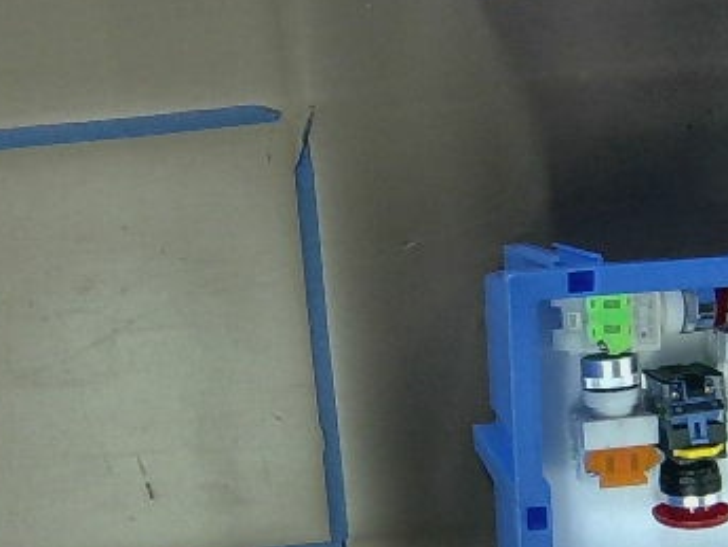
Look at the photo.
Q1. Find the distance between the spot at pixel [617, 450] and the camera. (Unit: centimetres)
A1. Around 46.9 centimeters

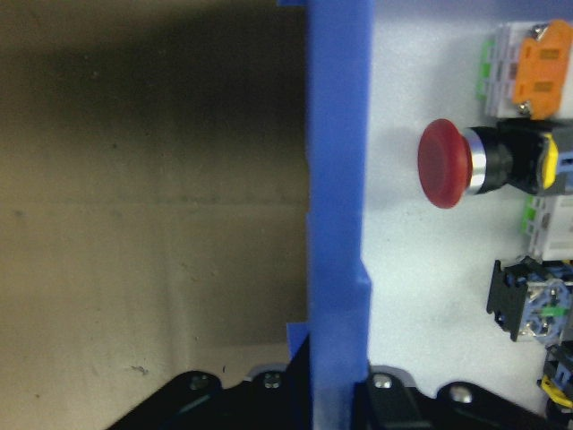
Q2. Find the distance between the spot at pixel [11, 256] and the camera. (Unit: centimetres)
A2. Around 25.9 centimeters

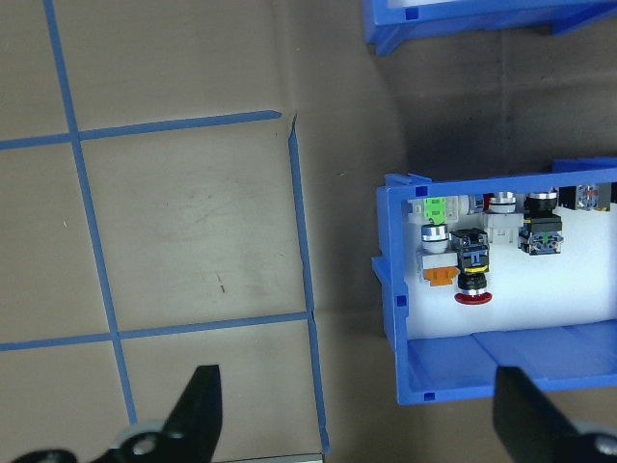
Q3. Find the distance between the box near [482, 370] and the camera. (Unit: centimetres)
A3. Around 43.7 centimeters

